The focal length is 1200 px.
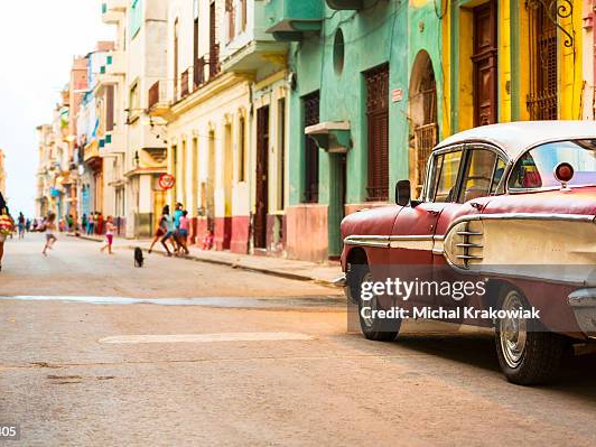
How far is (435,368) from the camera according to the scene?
9.23 metres

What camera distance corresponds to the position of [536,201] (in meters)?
7.84

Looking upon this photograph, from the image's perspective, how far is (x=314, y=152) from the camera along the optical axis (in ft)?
98.7

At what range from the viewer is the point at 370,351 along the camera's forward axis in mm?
10288

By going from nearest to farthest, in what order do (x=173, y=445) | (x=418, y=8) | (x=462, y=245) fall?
(x=173, y=445)
(x=462, y=245)
(x=418, y=8)

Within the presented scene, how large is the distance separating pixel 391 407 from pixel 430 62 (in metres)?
15.4

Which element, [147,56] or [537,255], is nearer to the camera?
[537,255]

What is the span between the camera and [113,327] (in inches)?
486

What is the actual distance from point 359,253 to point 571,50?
645 cm

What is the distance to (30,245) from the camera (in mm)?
48798

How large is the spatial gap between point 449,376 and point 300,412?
1926mm

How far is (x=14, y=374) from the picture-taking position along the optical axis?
8.79 meters

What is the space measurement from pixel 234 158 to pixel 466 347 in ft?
89.2

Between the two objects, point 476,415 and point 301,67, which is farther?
point 301,67

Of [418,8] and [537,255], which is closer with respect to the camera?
[537,255]

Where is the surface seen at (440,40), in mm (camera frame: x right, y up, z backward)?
(2460, 3145, -20776)

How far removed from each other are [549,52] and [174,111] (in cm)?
3078

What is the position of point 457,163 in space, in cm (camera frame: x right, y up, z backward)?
(129, 49, -975)

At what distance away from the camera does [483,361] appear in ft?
32.0

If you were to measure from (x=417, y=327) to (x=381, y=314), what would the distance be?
1536 millimetres

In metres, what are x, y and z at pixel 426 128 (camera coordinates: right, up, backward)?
(2.29, 1.70, -21.57)

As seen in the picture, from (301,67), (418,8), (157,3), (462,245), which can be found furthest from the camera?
(157,3)

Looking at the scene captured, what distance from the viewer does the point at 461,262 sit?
8825 millimetres
